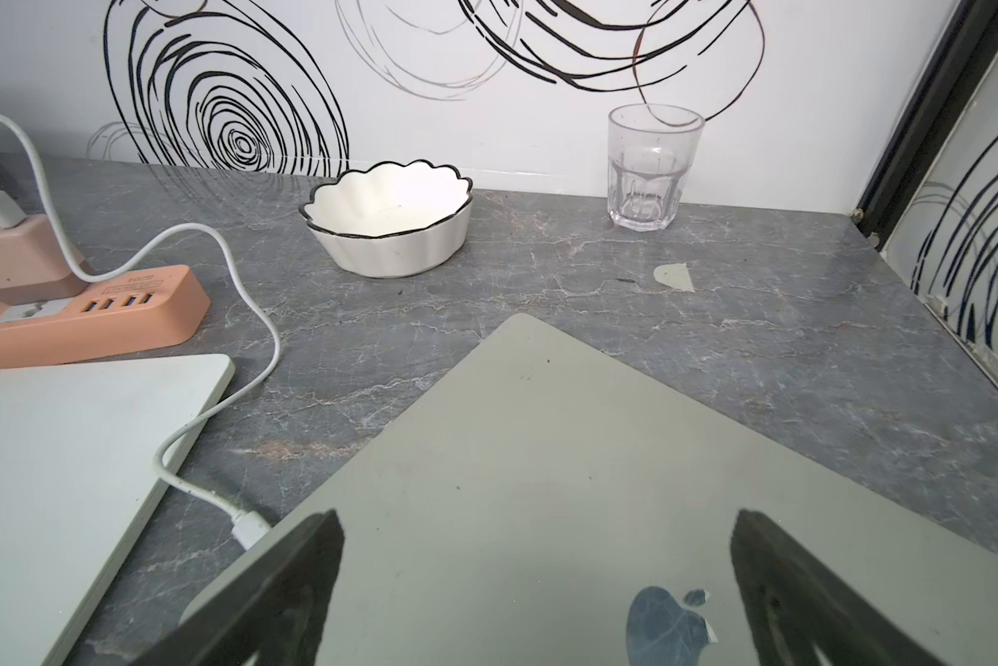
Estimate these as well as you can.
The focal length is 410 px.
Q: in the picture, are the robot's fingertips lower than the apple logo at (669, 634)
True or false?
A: False
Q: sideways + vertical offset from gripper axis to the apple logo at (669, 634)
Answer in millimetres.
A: 47 to the right and 80 down
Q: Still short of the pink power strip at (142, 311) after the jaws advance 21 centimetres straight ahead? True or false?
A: False
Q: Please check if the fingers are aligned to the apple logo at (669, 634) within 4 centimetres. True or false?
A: False
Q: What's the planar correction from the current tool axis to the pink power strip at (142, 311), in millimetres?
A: 253 to the left and 35 down
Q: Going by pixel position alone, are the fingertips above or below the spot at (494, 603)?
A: Above
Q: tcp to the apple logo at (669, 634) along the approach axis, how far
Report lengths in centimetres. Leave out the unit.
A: 2.0
